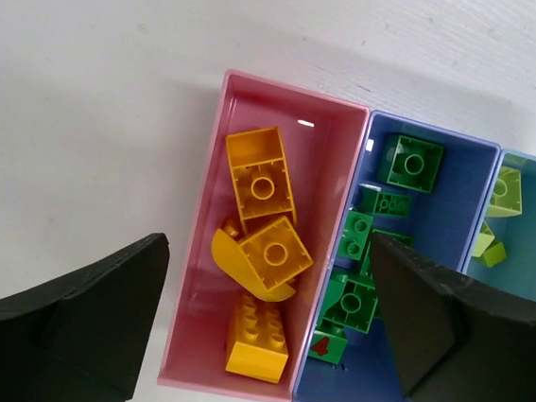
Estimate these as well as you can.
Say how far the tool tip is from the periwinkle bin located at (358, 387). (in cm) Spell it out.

fourteen centimetres

